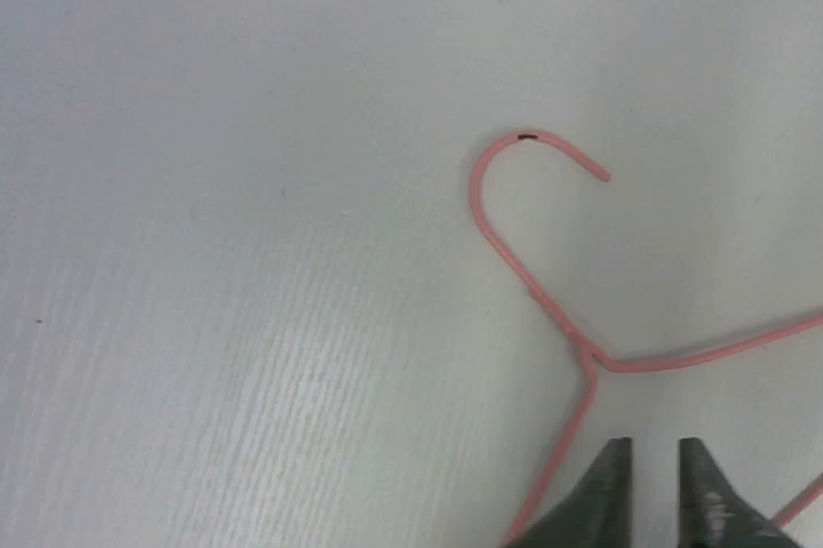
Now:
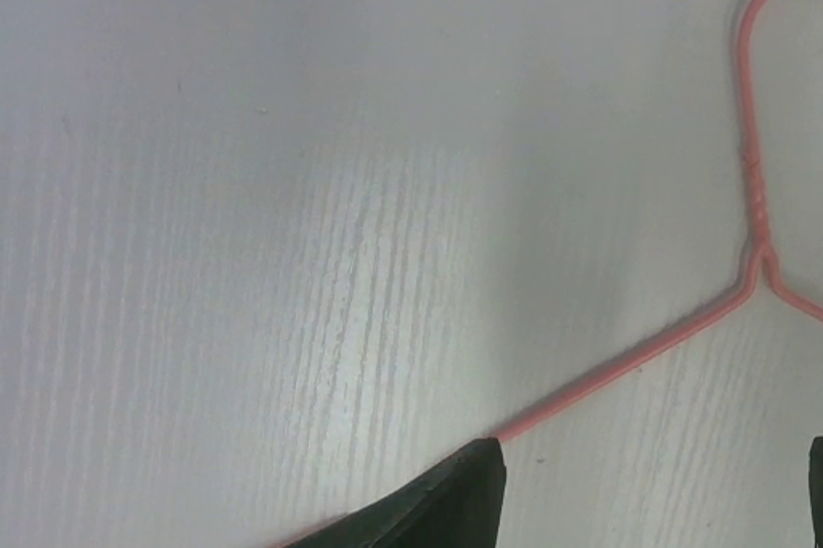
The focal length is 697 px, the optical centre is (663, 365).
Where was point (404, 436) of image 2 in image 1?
[421, 473]
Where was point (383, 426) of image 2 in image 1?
[405, 464]
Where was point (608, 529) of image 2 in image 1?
out of view
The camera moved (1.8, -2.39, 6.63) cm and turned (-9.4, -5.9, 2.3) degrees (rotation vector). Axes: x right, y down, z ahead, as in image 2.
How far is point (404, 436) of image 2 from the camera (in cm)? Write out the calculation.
In image 1: (421, 473)
Lens distortion: small
Without the rotation = (421, 473) rotated by (9.4, 5.9, -2.3) degrees = (504, 364)
Shift in x = 504 − 404 = 100 px
Pixels from centre = 504 − 663 = -159 px
Depth = (focal length × move right − pixels from centre × move ahead) / shift = (697 × 1.8 − (-159) × 6.63) / 100 = (1254.6 − (-1054.17)) / 100 = 2308.77 / 100 = 23.1 cm
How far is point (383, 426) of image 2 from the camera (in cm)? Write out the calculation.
In image 1: (405, 464)
Lens distortion: small
Without the rotation = (405, 464) rotated by (9.4, 5.9, -2.3) degrees = (488, 356)
Shift in x = 488 − 383 = 105 px
Pixels from centre = 488 − 663 = -175 px
Depth = (focal length × move right − pixels from centre × move ahead) / shift = (697 × 1.8 − (-175) × 6.63) / 105 = (1254.6 − (-1160.25)) / 105 = 2414.85 / 105 = 23.0 cm
